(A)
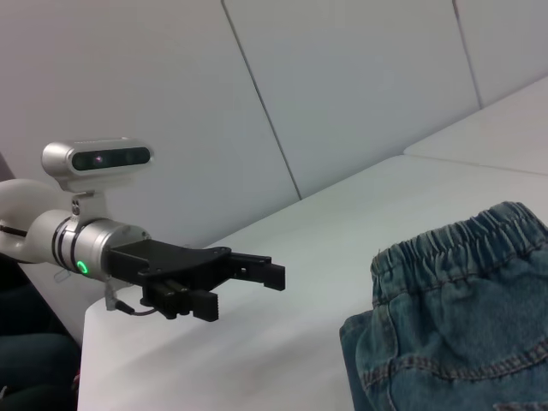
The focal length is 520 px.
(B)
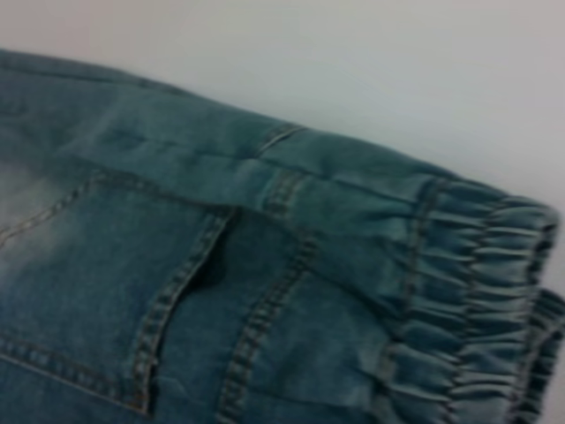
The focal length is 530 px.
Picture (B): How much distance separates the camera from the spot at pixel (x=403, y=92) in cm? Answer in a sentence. By my estimate, the spot at pixel (x=403, y=92) is 28.7 centimetres from the camera.
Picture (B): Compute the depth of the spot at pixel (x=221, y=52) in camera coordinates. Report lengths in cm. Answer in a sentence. Seen from the camera, the spot at pixel (x=221, y=52) lies at a depth of 34.2 centimetres.
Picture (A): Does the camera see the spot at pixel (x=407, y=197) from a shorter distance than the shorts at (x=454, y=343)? No.
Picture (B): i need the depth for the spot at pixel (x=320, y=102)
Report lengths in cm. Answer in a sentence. In camera coordinates, the spot at pixel (x=320, y=102) has a depth of 30.1 centimetres.
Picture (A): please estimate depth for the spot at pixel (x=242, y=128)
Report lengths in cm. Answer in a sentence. From the lens, the spot at pixel (x=242, y=128) is about 86.4 centimetres away.
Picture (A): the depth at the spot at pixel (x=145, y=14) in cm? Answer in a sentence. The depth at the spot at pixel (x=145, y=14) is 78.1 centimetres.
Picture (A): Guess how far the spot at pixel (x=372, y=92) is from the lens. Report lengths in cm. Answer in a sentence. The photo places the spot at pixel (x=372, y=92) at a depth of 92.3 centimetres.
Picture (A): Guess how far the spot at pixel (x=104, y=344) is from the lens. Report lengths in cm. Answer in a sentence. The camera is separated from the spot at pixel (x=104, y=344) by 66.8 centimetres.
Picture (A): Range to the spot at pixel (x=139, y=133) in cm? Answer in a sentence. The spot at pixel (x=139, y=133) is at a depth of 81.5 centimetres.
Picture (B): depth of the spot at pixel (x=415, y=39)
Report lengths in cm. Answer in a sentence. The spot at pixel (x=415, y=39) sits 30.0 centimetres from the camera.
